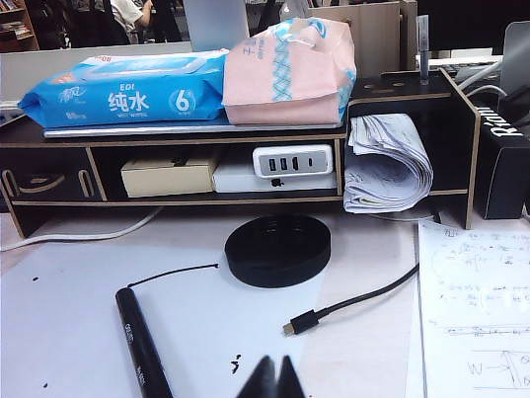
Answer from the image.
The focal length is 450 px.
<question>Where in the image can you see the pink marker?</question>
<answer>pink marker not found</answer>
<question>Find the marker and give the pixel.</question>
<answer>x=145, y=351</answer>
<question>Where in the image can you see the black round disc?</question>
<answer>x=276, y=247</answer>
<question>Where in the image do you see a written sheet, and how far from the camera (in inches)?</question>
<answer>x=523, y=326, 12.9 inches</answer>
